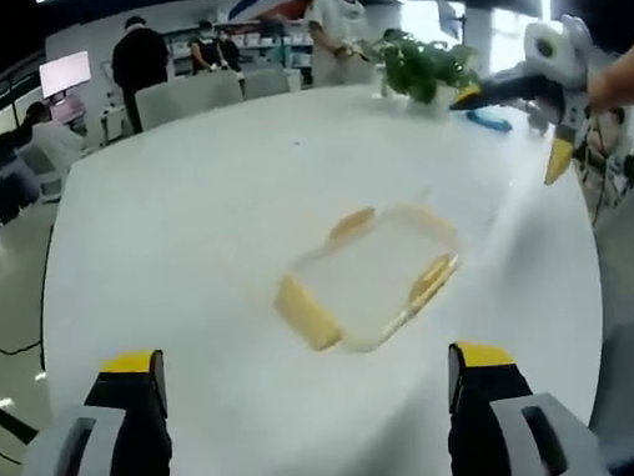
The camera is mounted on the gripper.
the white worktop near <212, 215> to the table near <199, 241> straight line: 2 inches
camera-to-table near <199, 241> distance: 11 inches
which nearer the white worktop near <212, 215> vs pixel <298, 166>: the white worktop near <212, 215>
